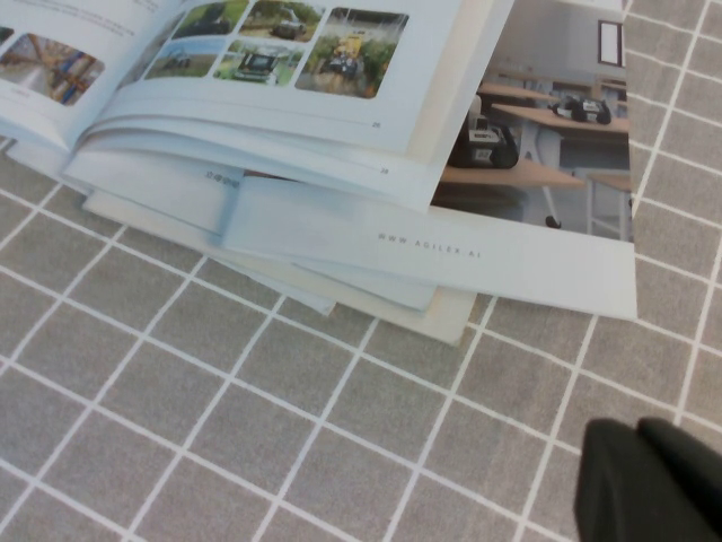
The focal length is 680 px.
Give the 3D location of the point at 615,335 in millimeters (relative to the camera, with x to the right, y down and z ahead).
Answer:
(128, 25, 343)

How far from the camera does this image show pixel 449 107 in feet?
1.123

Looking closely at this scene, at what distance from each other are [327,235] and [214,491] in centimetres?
13.6

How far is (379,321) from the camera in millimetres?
342

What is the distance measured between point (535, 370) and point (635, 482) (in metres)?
0.244

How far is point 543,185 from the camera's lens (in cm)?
38.3

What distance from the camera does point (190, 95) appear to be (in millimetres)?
346

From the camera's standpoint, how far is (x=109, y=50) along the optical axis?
15.85 inches

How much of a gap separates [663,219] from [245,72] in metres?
0.239

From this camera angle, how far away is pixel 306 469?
0.997 feet

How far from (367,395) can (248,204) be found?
0.390 feet

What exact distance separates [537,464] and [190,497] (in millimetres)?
154

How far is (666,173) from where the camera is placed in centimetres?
39.8

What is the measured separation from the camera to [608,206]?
1.247 ft

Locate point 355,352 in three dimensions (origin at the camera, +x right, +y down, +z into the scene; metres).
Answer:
(-0.001, 0.033, 0.333)

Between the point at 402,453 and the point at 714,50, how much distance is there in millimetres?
344

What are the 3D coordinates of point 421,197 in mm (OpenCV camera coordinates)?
(29, -42, 321)

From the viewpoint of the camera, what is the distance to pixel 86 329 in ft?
1.092
